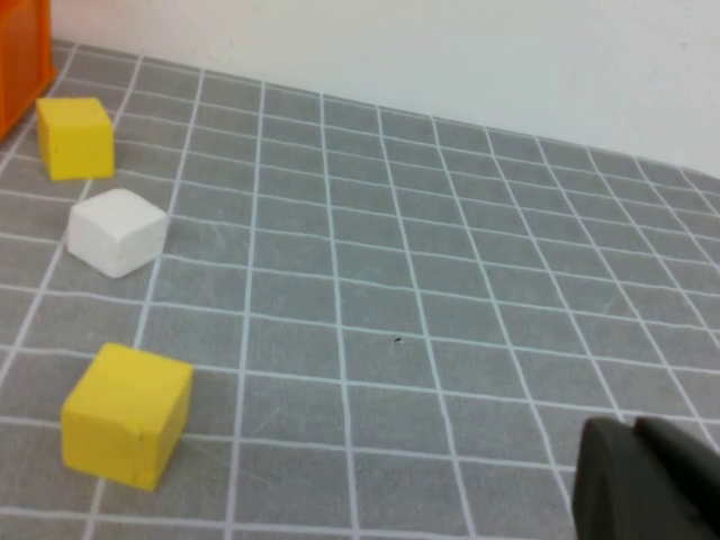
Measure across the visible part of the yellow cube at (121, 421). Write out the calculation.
True span ≈ 4.8 cm
Edges: (106, 477), (142, 351)
Span in the image = √((142 - 106)² + (477 - 351)²) = 131 px
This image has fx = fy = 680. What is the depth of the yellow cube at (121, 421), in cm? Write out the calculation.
Distance from the camera = focal length · true span / span in the image = 680 · 4.8 / 131 = 24.9 cm
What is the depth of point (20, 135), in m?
0.421
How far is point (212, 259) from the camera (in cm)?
37.4
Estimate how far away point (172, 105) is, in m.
0.498
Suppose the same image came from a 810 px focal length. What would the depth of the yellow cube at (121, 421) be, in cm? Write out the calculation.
Distance from the camera = focal length · true span / span in the image = 810 · 4.8 / 131 = 29.7 cm
